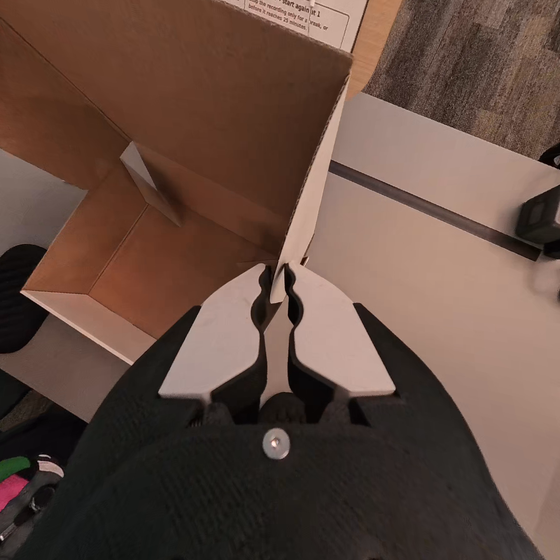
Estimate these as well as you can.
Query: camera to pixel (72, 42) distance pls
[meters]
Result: about 0.176 meters
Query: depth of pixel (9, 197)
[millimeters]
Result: about 451 millimeters
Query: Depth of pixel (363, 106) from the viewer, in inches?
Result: about 17.9 inches
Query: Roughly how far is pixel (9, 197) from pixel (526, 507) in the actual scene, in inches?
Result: about 40.0 inches
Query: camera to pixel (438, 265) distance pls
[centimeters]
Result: about 40.4 centimeters
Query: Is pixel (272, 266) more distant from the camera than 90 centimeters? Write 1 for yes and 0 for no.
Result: 0
